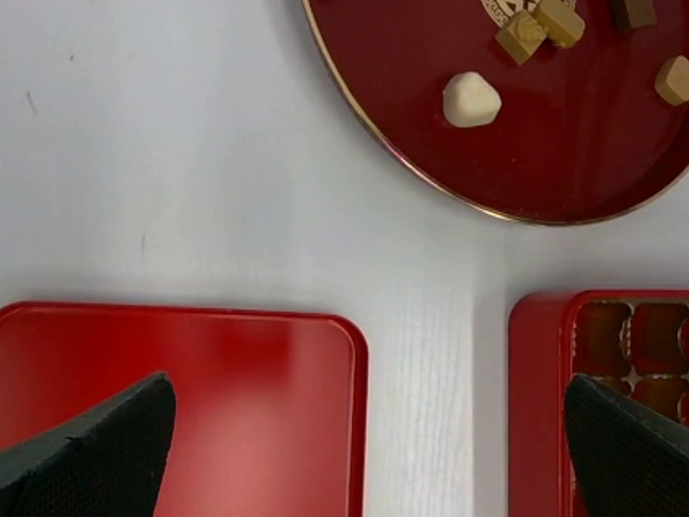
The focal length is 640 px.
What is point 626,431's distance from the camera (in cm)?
10.9

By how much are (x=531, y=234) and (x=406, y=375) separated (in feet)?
0.384

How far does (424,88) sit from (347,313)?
13.5 cm

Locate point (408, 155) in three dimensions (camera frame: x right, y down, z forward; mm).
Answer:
(36, -57, 360)

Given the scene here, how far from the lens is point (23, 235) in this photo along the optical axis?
0.308m

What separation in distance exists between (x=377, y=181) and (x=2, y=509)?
0.295m

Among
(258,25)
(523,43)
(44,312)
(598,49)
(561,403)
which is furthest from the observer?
(598,49)

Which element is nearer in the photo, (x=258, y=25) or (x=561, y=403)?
(x=561, y=403)

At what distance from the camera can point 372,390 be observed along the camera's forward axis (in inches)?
13.77

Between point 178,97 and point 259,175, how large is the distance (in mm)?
55

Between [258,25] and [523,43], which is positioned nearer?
[258,25]

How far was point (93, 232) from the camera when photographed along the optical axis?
12.47 inches

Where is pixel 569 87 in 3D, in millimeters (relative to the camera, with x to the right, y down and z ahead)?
(140, -106, 397)

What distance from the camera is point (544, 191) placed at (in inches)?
15.13

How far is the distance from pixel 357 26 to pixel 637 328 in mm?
229

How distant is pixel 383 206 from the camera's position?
36.0 centimetres

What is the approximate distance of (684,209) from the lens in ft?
1.382

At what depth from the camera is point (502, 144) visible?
38.0cm

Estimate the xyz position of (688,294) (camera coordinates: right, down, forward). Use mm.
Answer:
(197, 20, 353)

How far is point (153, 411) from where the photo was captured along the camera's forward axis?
5.37 inches

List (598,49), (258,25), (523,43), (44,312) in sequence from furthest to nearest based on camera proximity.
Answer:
(598,49) > (523,43) > (258,25) > (44,312)

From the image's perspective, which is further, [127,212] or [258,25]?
[258,25]

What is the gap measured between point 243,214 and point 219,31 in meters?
0.094
